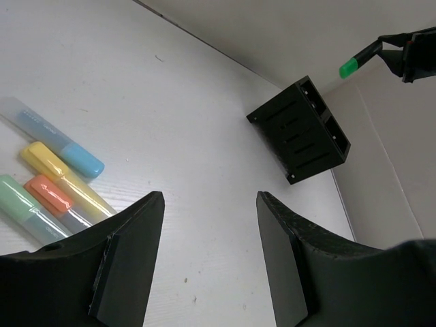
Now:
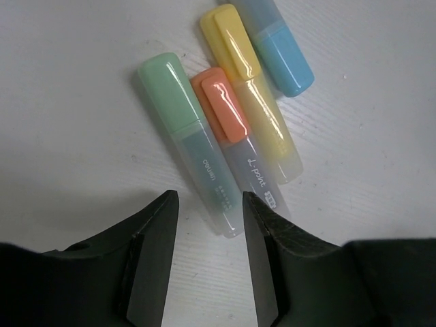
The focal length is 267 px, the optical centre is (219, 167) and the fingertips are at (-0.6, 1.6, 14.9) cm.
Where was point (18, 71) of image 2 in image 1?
out of view
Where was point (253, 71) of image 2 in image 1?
[63, 171]
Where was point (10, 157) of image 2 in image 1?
out of view
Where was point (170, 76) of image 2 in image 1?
[7, 187]
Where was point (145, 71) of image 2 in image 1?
out of view
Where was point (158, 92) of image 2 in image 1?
[0, 198]
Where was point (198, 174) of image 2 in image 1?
[45, 237]
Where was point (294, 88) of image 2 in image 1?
[94, 173]
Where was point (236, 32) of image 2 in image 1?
[46, 154]
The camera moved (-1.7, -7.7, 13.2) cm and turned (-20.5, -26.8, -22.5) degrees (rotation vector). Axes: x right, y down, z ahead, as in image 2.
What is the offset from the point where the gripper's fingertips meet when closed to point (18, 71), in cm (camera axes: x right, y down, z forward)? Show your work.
Match in image 1: out of view, so can't triangulate
Depth ≈ 13.4 cm
Right of the camera ≈ -10.3 cm
Down from the camera ≈ -4.9 cm
Offset = (right, down, depth) − fingertips = (-10.3, -4.9, 13.4) − (-0.6, 1.6, 14.9) = (-9.7, -6.5, -1.5) cm
Between the fingers? no
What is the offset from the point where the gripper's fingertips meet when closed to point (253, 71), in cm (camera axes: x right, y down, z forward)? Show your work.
Match in image 1: (63, 171)
Lens distortion: small
With the camera's turn undone = (63, 171) rotated by (20.5, 26.8, 22.5) degrees = (222, 44)
Disparity in x = 222 − 253 = -31 px
Pixels from centre = 222 − 219 = 3 px
Depth = (focal length × move right − pixels from centre × move ahead) / disparity = (267 × (-1.7) − 3 × 13.2) / (-31) = (-453.9 − 39.6) / (-31) = -493.5 / (-31) = 15.9 cm
Right of the camera = (x − centre x) × depth / focal length = (253 − 219) × 15.9 / 267 = 2.0 cm
Down from the camera = (y − centre y) × depth / focal length = (71 − 167) × 15.9 / 267 = -5.7 cm
Offset = (right, down, depth) − fingertips = (2.0, -5.7, 15.9) − (-0.6, 1.6, 14.9) = (2.6, -7.3, 1.0) cm
Between the fingers? no
